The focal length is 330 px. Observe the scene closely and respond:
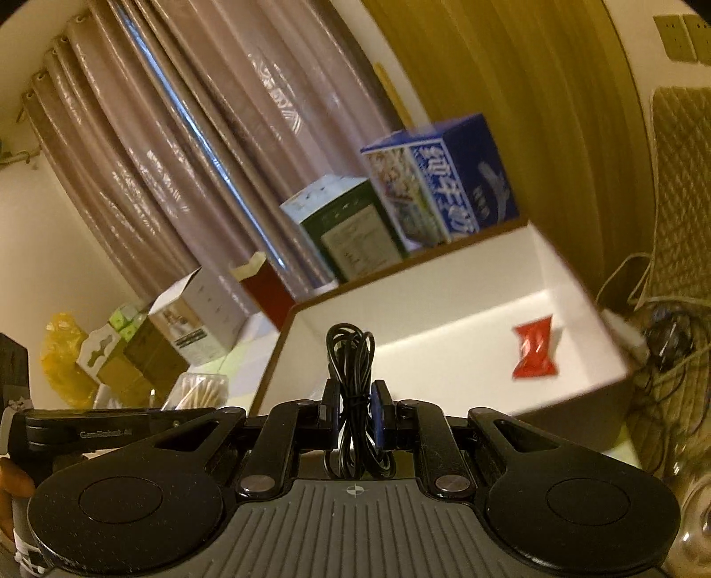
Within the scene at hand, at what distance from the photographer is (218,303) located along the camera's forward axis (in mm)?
757

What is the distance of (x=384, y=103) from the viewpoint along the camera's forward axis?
1.18m

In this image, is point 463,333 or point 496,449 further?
point 463,333

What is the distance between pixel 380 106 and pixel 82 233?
6.224 ft

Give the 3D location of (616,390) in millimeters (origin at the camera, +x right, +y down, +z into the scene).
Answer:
(170, 53, 162)

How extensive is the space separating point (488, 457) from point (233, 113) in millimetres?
1562

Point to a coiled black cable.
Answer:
(350, 387)

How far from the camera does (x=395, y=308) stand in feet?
1.46

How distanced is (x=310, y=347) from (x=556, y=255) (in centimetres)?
34.3

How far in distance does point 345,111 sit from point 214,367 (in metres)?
1.13

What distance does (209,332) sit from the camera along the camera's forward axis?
0.70m

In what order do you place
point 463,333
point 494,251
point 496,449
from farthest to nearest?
1. point 463,333
2. point 494,251
3. point 496,449

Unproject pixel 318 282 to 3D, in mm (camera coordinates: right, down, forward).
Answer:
(-177, -127, 1672)

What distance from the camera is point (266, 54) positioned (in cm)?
105.6

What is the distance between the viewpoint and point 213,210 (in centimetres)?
147.5

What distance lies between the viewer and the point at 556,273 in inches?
12.16

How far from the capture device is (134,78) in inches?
41.38

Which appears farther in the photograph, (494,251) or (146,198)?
(146,198)
